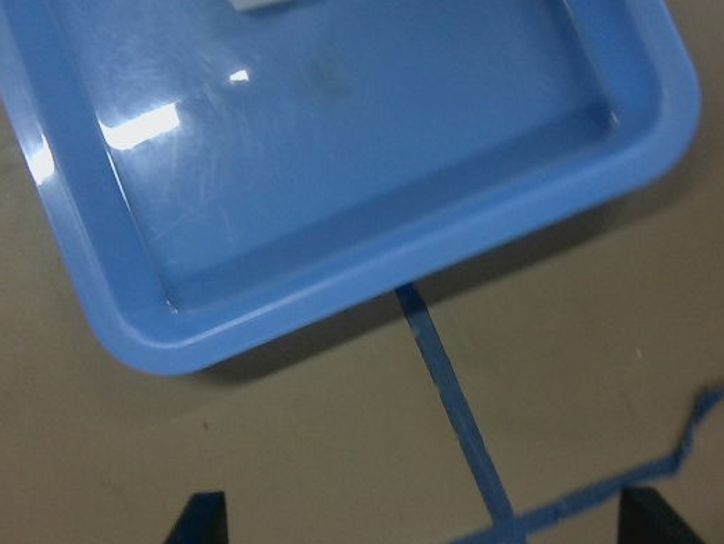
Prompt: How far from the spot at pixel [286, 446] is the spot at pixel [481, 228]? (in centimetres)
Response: 13.3

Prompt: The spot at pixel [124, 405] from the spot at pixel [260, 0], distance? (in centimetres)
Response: 19.6

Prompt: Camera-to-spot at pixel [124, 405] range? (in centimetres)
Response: 30.1

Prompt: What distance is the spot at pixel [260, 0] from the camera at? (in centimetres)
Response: 29.0

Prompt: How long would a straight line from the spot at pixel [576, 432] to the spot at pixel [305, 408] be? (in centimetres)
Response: 12.1

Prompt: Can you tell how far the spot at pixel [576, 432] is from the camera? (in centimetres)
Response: 28.0

